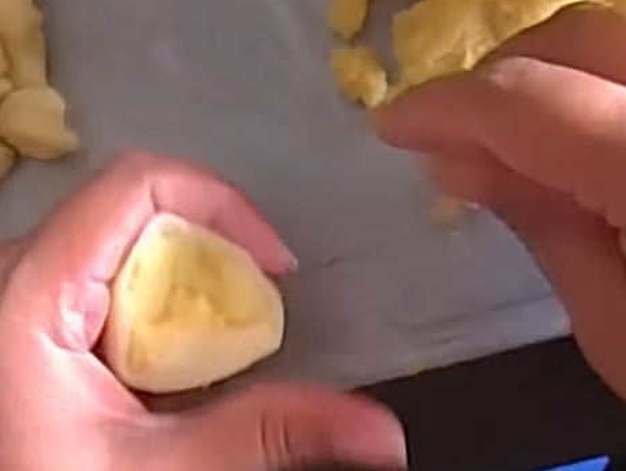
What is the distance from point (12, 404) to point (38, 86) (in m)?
0.126

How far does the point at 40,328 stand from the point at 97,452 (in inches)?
1.31

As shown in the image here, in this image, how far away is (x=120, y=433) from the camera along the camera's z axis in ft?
0.771

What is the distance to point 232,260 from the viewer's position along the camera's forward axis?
0.804ft

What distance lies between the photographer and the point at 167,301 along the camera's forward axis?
9.44 inches

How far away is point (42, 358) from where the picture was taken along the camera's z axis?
0.223 meters

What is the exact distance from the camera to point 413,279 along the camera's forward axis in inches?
11.49

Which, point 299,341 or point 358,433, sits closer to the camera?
point 358,433

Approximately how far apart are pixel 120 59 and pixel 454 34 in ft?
0.355

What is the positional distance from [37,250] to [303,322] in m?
0.094

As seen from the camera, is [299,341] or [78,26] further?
[78,26]

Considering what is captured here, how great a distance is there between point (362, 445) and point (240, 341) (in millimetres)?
39

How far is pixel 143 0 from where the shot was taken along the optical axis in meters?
0.315

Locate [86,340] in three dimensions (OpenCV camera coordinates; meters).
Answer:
(-0.053, 0.025, 0.231)

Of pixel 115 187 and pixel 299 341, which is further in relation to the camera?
pixel 299 341

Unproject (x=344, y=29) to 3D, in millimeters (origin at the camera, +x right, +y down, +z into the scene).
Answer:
(10, -62, 298)

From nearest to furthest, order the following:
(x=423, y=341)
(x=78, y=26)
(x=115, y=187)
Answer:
(x=115, y=187) < (x=423, y=341) < (x=78, y=26)

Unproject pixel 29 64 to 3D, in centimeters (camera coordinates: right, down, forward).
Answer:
(-8.9, -5.3, 31.1)

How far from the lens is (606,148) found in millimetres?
191

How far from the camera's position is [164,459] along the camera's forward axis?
0.775 feet

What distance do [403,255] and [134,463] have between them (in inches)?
4.07

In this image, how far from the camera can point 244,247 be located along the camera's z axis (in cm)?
24.6

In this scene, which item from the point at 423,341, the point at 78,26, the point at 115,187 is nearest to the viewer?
the point at 115,187
